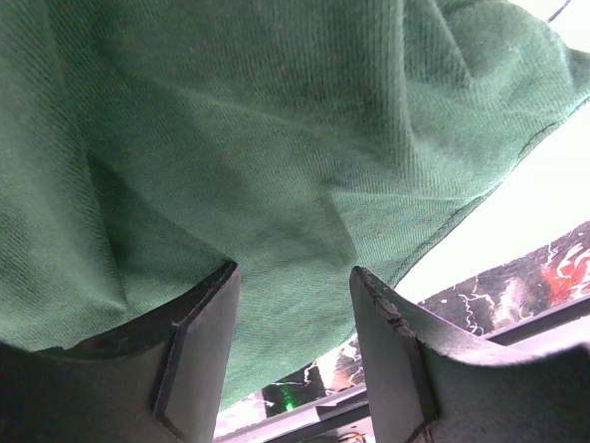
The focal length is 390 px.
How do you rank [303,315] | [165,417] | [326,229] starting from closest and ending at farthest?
[165,417]
[326,229]
[303,315]

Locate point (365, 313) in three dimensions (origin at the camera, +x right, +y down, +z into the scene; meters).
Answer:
(0.022, 0.028, 0.120)

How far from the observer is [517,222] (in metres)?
0.164

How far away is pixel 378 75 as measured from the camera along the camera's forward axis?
92mm

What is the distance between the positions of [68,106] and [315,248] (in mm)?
84

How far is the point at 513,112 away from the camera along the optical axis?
0.370 feet

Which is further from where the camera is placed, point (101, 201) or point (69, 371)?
point (101, 201)

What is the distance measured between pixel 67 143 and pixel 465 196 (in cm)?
11.8

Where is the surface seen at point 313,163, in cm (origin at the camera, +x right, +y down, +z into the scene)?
(0.5, -1.7, 11.2)

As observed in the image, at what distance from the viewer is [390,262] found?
15.3 centimetres

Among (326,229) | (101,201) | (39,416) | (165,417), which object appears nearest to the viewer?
(39,416)

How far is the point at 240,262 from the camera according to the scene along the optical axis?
5.28 inches

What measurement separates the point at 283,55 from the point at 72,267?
0.273ft

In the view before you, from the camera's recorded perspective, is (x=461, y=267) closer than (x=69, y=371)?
No

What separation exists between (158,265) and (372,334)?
2.79 inches

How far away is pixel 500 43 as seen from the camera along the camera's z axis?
0.097m

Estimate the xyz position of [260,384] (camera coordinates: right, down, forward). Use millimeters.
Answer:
(-17, 80, 189)

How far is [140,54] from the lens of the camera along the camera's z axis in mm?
85

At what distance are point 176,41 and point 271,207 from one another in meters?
0.053

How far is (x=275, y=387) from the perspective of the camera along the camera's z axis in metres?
0.251

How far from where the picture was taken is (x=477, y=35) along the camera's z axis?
96 mm

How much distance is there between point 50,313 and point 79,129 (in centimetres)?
6.1

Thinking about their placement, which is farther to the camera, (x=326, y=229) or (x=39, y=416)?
(x=326, y=229)
